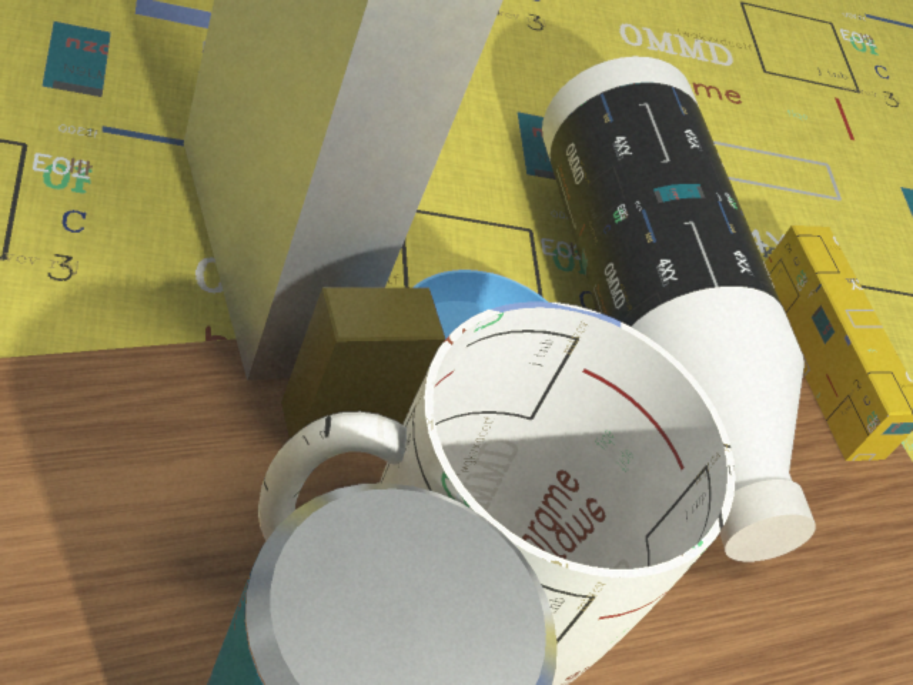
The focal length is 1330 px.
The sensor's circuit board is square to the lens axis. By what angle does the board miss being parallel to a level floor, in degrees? About 43°.
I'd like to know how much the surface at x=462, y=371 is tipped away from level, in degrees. About 89°.
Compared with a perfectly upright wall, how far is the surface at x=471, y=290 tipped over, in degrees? About 10°.
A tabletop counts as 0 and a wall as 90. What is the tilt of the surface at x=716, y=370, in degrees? About 40°.
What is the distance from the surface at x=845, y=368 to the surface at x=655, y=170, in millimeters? About 107 mm.
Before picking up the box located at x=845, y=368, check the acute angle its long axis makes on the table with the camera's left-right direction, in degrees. About 76°.
